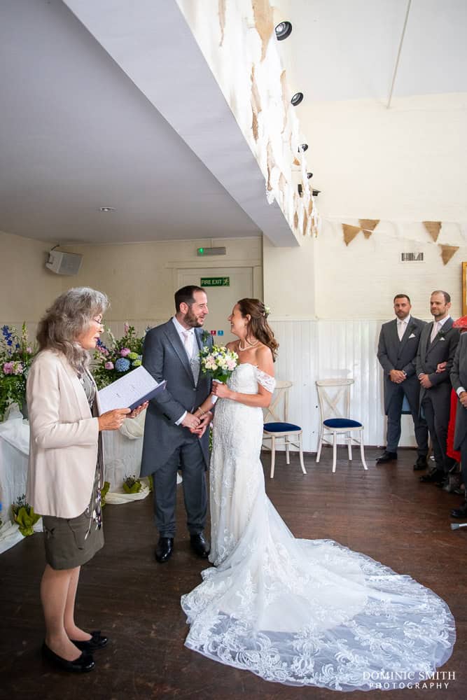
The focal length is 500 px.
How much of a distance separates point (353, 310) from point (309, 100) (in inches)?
112

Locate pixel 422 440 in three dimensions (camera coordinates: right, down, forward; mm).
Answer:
(2215, 1062, 5871)

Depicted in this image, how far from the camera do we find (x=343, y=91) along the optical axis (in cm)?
653

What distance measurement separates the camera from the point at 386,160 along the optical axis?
6629mm

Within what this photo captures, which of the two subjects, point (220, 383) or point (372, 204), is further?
point (372, 204)

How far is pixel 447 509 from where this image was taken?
14.5 feet

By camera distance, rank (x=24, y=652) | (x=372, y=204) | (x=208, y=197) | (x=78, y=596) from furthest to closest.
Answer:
(x=372, y=204) > (x=208, y=197) > (x=78, y=596) > (x=24, y=652)

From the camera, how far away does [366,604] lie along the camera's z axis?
2.75 metres

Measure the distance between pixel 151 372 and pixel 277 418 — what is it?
356cm

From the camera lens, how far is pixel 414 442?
663 cm

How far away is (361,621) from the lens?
8.50 feet

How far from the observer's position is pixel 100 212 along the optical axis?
562 cm

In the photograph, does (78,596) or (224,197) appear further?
(224,197)

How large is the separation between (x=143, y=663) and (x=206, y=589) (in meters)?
0.60

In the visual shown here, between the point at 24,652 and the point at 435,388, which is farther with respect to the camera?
the point at 435,388

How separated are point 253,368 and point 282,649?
1.57 m

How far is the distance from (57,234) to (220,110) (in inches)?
204

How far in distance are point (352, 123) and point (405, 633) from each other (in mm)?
6110

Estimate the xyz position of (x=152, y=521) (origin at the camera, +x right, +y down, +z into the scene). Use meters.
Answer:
(-0.67, 1.44, 4.19)

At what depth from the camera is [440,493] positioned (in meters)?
4.87

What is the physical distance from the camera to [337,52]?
598cm

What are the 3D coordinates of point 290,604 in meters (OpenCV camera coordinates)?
(0.30, 1.36, 2.68)

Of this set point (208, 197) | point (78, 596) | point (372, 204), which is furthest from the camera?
point (372, 204)
